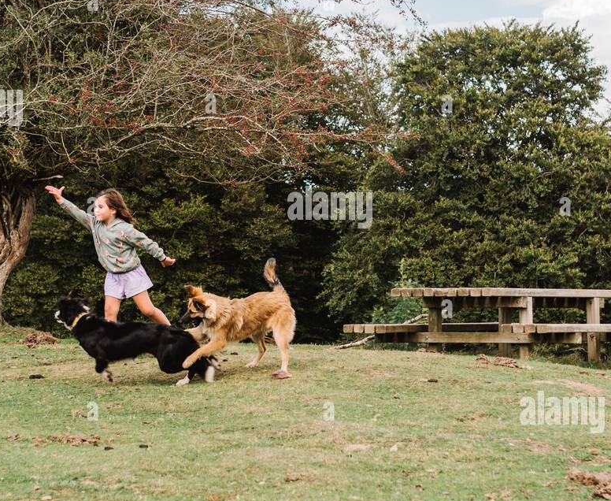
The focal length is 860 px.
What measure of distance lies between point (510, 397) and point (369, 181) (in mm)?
15936

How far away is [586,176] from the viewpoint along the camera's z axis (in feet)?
77.5

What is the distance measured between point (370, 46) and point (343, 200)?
1310 centimetres

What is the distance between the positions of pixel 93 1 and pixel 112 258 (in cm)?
630

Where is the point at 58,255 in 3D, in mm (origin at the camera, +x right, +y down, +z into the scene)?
(-7702, 158, 26968)

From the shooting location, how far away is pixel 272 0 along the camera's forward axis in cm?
1638

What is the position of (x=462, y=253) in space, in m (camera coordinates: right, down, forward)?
(4.36, 0.08, 23.65)

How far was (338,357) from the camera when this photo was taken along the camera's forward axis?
505 inches

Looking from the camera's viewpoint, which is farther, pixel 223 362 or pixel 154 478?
pixel 223 362

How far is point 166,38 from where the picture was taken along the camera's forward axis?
50.4 ft

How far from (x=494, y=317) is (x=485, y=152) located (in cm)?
482

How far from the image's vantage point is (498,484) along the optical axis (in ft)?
21.4

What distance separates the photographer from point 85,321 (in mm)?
10407

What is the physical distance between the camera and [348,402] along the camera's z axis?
9580 millimetres

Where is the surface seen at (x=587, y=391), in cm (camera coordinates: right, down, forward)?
(367, 184, 1103)

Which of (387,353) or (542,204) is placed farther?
(542,204)

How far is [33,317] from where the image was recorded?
26689 millimetres

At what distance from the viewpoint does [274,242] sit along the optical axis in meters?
29.2

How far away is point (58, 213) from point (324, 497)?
2251 centimetres

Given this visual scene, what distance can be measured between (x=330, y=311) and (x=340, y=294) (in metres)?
1.55

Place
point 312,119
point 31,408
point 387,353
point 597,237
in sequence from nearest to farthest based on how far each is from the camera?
point 31,408 → point 387,353 → point 597,237 → point 312,119

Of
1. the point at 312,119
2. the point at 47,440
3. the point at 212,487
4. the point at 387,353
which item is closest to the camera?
the point at 212,487

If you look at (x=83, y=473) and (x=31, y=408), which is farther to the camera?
(x=31, y=408)
